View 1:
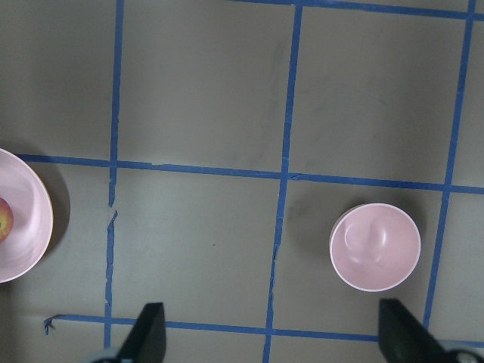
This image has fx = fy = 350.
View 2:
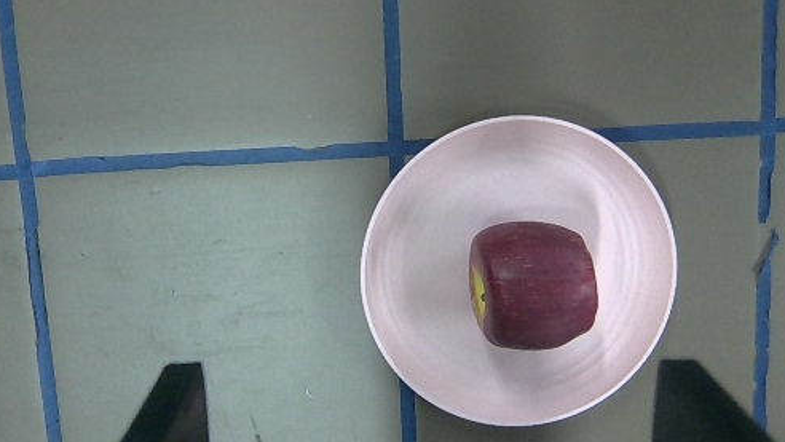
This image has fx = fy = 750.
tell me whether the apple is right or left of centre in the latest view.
Right
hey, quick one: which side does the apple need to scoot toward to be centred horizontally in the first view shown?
Right
